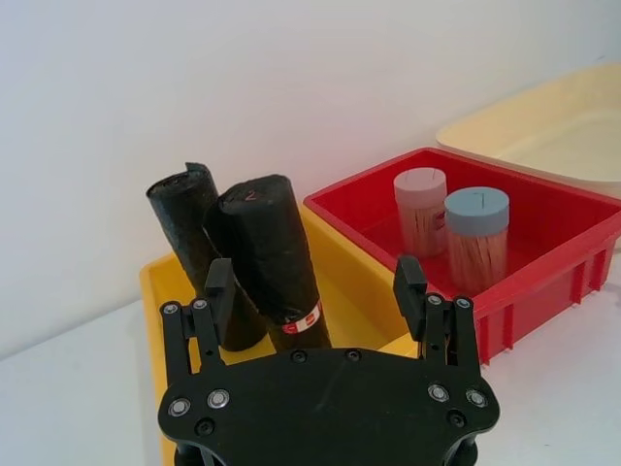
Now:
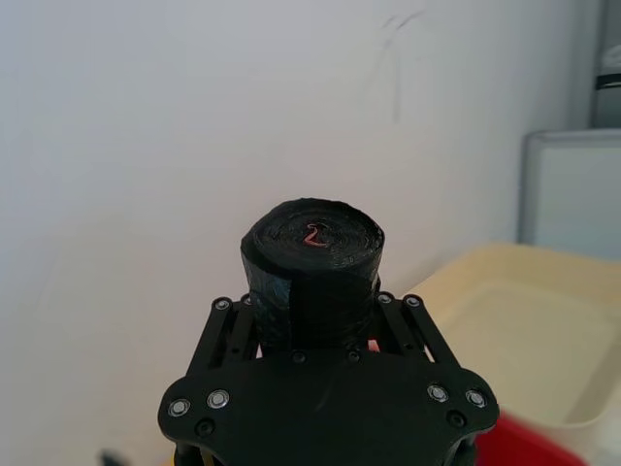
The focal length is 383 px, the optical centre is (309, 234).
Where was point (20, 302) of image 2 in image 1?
[109, 122]
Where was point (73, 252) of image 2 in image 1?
[140, 83]
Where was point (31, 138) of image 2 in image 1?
out of view
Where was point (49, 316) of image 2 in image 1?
[131, 135]
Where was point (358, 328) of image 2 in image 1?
on the gripper
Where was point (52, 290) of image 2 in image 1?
[130, 114]
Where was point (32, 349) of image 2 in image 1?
[123, 162]
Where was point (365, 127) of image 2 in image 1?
out of view
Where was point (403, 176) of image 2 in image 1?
[447, 16]
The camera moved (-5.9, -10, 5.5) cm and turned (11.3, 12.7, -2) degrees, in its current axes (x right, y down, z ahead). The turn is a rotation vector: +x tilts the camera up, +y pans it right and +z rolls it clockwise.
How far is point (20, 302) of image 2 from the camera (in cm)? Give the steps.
In image 1: (109, 122)
Lens distortion: small
Without the rotation = (109, 122) rotated by (-11.3, -12.7, 2) degrees = (0, 181)
Parallax in y = 181 - 302 = -121 px
Pixels from centre = 181 - 234 = -53 px
Depth = (focal length * move down - pixels from centre * move ahead) / parallax = (383 * (-10) - (-53) * 5.5) / (-121) = (-3830 - (-291.5)) / (-121) = -3538.5 / (-121) = 29.2 cm
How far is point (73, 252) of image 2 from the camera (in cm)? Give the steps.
In image 1: (140, 83)
Lens distortion: small
Without the rotation = (140, 83) rotated by (-11.3, -12.7, 2) degrees = (45, 144)
Parallax in y = 144 - 252 = -108 px
Pixels from centre = 144 - 234 = -90 px
Depth = (focal length * move down - pixels from centre * move ahead) / parallax = (383 * (-10) - (-90) * 5.5) / (-108) = (-3830 - (-495)) / (-108) = -3335 / (-108) = 30.9 cm
